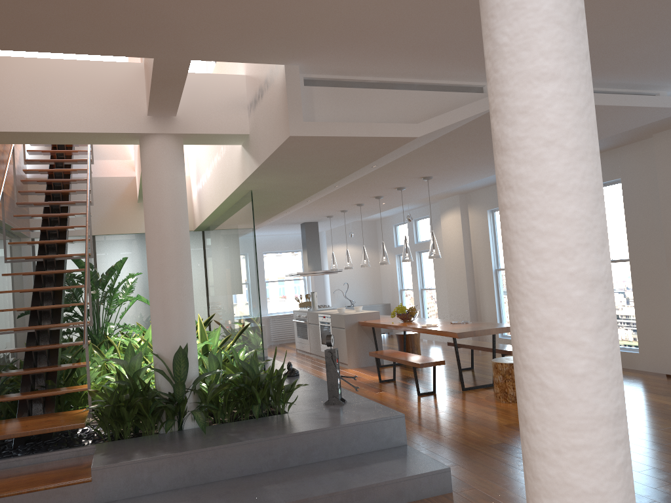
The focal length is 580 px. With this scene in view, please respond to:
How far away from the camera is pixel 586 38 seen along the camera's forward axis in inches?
23.5

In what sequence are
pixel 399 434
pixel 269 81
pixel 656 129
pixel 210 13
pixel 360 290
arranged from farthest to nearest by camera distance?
pixel 360 290 > pixel 656 129 > pixel 399 434 > pixel 269 81 > pixel 210 13

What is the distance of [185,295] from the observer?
4.38 m

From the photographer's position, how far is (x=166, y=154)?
4.38m

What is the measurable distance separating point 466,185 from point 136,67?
20.0 feet

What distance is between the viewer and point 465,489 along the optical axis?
3642 millimetres

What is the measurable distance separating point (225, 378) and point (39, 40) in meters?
2.68

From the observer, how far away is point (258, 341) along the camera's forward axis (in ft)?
17.9

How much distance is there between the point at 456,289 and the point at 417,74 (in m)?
7.06

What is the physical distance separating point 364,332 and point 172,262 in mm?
5104

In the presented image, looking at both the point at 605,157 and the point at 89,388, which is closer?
the point at 89,388

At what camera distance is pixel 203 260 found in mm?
8707

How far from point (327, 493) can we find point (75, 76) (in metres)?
3.33

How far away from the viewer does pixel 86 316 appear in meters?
4.51

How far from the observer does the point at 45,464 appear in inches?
151

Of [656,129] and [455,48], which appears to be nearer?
[455,48]

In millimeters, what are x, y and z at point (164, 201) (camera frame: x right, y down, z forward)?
(-1278, -375, 4352)

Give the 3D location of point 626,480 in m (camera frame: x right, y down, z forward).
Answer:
(0.28, 0.22, 0.57)

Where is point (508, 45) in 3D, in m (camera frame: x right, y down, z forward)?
(0.18, -0.21, 0.60)

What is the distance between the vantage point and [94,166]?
27.3ft

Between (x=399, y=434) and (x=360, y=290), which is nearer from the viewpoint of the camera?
(x=399, y=434)

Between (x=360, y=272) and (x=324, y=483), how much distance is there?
10.3 meters

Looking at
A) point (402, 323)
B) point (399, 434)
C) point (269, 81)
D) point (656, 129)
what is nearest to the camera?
point (269, 81)
